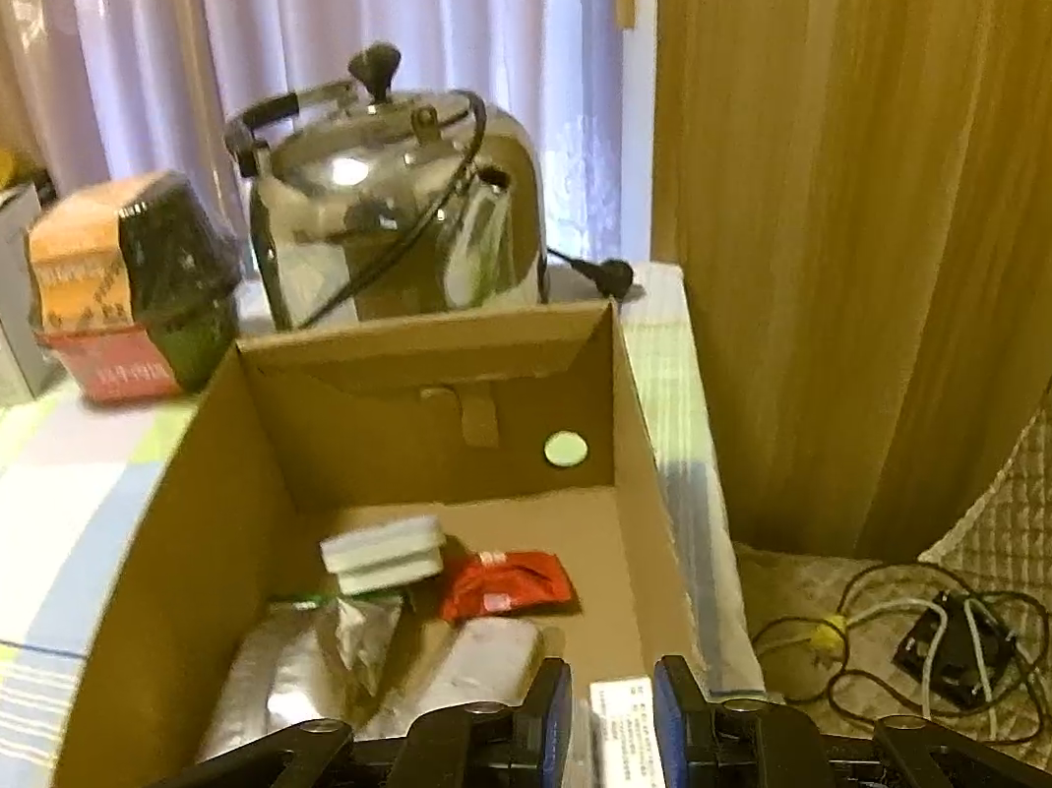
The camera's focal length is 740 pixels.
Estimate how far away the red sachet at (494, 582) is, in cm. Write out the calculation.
Actual size ≈ 6.4 cm
Edge pixels: (445, 590), (565, 572)
Size in pixels = √((565 − 445)² + (590 − 572)²) = 121 px
Distance = focal length × actual size ÷ size in pixels = 740 × 6.4 ÷ 121 = 39.1 cm
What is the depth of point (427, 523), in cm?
35.7
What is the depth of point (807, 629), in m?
0.741
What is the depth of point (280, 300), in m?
0.491
